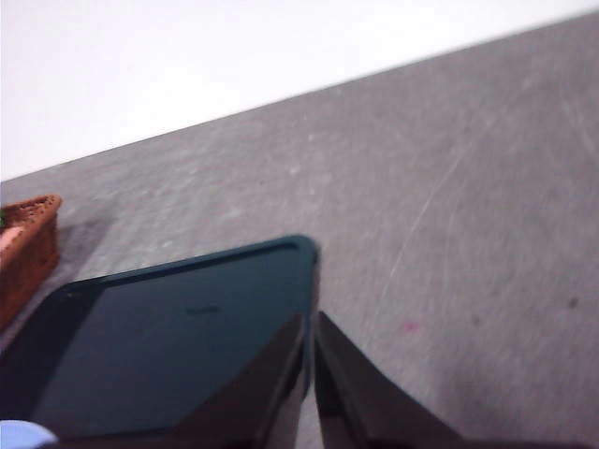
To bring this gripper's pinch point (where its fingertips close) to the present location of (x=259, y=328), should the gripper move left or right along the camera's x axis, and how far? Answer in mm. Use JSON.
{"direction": "left", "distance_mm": 33}

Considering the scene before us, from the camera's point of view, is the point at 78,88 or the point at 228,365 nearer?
the point at 228,365

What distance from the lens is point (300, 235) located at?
0.358 m

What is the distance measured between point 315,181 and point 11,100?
24.61 inches

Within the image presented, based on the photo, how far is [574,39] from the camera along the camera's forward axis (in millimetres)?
538

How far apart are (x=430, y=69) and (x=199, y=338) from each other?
0.502 metres

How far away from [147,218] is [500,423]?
41.7cm

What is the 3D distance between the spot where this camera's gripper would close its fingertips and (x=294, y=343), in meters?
0.025

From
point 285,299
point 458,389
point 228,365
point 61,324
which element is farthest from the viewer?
point 61,324

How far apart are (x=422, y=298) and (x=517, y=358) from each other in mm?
65

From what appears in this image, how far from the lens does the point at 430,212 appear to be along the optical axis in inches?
13.37

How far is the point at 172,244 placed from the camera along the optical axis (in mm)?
424

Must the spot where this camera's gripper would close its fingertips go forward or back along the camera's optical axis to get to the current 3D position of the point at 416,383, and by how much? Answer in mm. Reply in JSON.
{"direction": "forward", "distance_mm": 102}

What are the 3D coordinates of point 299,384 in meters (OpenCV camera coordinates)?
(-0.002, 0.040, 0.106)

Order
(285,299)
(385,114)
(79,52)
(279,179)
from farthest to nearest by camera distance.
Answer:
(79,52) > (385,114) > (279,179) > (285,299)

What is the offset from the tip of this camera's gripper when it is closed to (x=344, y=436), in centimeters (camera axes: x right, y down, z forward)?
(0.6, 0.8, -4.8)

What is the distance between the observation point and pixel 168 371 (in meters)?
0.284

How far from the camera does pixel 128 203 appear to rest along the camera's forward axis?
0.549m

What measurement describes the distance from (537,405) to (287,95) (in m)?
0.606

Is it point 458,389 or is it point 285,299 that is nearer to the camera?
point 458,389

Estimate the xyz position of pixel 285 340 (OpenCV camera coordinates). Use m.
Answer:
(-0.005, 0.028, 0.100)

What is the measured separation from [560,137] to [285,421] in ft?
1.243

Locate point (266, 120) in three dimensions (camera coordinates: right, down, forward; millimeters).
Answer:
(-63, -160, 654)

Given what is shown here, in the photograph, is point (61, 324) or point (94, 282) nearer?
point (61, 324)

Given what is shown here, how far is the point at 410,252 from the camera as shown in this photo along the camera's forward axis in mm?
310

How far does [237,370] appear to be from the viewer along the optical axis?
266 millimetres

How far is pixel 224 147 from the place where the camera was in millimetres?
611
